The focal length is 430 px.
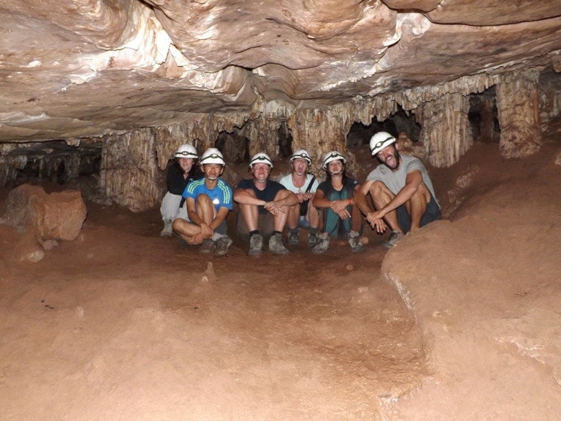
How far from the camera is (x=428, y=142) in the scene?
716cm

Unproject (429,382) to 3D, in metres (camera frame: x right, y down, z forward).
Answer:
(0.95, 1.10, 2.72)

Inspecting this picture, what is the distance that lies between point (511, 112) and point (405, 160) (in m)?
2.09

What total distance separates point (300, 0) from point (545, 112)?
5852 millimetres

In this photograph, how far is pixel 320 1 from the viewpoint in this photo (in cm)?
329

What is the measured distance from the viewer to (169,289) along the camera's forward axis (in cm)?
400

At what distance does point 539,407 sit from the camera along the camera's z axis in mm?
2480

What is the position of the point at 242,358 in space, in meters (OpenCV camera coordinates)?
(-0.27, 1.04, 3.00)

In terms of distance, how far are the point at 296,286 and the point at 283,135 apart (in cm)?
638

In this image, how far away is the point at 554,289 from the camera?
3.22 m

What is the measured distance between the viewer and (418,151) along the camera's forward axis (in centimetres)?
741

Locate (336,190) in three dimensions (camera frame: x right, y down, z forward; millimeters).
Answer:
(765, -272, 5809)

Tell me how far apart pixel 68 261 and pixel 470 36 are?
4.97 metres

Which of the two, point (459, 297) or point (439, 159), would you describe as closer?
point (459, 297)

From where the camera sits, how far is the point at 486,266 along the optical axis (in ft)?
12.2

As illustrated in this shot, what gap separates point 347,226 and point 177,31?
3.22 m

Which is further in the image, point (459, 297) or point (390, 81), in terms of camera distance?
point (390, 81)

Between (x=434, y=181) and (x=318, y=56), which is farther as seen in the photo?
(x=434, y=181)

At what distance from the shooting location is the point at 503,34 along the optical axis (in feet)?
14.4

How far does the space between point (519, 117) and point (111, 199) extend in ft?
23.1

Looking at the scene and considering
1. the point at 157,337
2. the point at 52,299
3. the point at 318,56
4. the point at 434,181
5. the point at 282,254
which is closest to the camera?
the point at 157,337

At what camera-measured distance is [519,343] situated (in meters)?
2.82

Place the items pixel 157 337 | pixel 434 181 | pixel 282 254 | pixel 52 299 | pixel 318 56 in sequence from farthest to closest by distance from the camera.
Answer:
pixel 434 181 > pixel 282 254 > pixel 318 56 > pixel 52 299 > pixel 157 337
